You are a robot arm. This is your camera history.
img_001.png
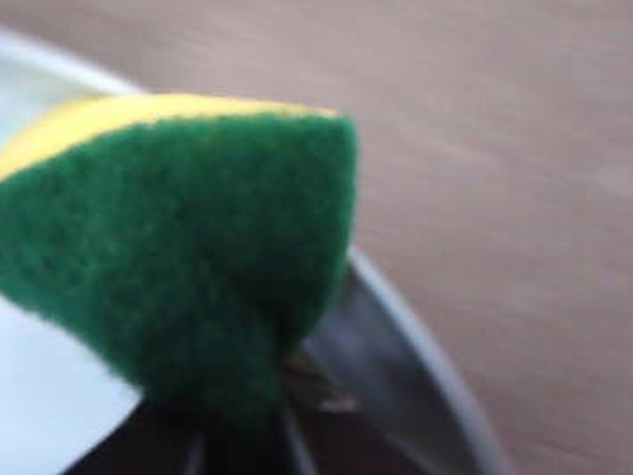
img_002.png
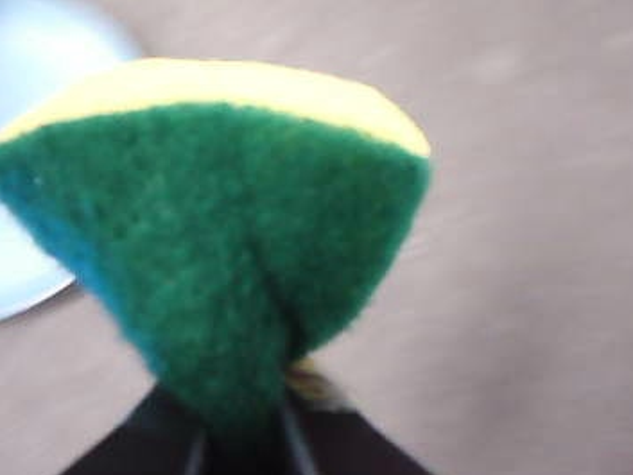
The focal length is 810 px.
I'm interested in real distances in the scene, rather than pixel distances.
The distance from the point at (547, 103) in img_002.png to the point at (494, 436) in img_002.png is 20.7 centimeters.
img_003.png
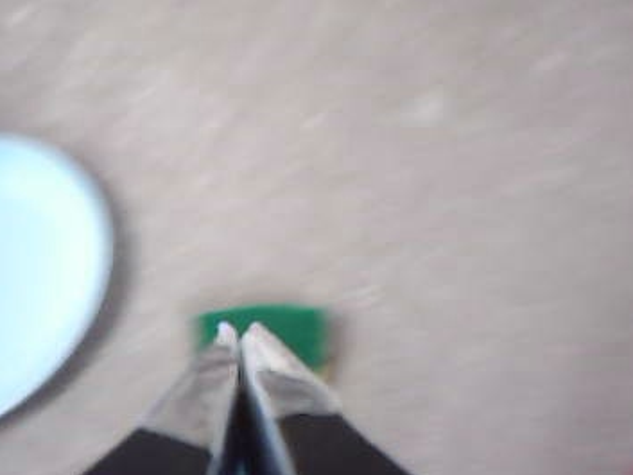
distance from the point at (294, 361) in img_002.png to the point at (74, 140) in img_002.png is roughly 4.1 centimeters
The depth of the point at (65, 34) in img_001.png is 35.6 centimeters.
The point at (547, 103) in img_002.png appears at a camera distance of 49.8 centimeters.
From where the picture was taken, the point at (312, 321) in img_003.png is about 41.6 centimeters away.
